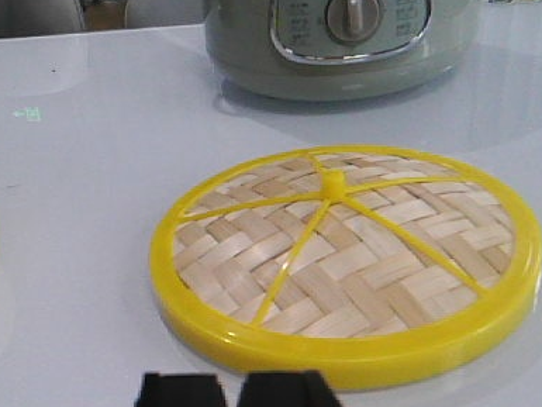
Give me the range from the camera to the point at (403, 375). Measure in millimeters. 322 millimetres
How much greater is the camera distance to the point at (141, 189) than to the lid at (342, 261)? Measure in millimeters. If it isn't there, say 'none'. 151 millimetres
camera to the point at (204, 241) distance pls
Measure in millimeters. 398 millimetres
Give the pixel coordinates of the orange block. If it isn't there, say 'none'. none
